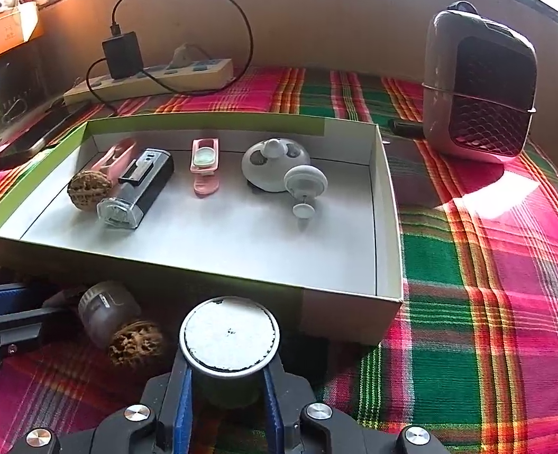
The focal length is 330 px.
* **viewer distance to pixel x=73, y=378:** 115 millimetres.
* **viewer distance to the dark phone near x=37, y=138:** 291 millimetres.
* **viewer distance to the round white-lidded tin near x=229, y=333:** 105 millimetres.
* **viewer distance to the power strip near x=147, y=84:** 381 millimetres.
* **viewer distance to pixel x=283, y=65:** 467 millimetres.
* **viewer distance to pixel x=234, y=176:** 224 millimetres.
